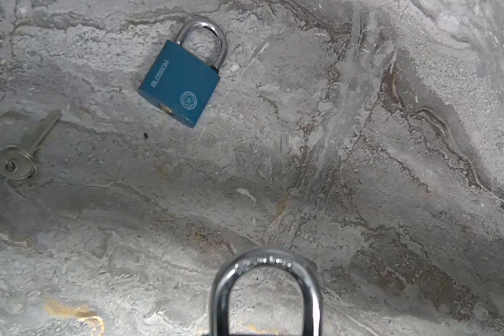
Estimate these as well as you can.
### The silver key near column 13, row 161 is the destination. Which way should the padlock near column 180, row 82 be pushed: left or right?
left

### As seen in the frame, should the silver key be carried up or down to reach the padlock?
up

